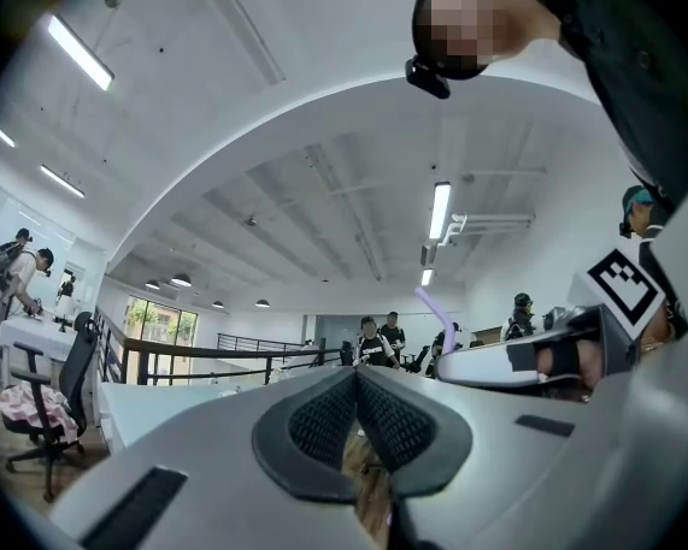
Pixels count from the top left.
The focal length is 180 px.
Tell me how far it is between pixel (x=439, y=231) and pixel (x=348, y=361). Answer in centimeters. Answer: Approx. 288.2 cm
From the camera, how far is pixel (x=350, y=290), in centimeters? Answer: Approx. 666.2 cm
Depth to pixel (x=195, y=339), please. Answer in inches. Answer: Approx. 255.3 in
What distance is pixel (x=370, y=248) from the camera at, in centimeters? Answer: Approx. 426.1 cm
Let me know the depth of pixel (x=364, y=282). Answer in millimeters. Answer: Approx. 6592 mm
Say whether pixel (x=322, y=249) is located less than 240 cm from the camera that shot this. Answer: Nope
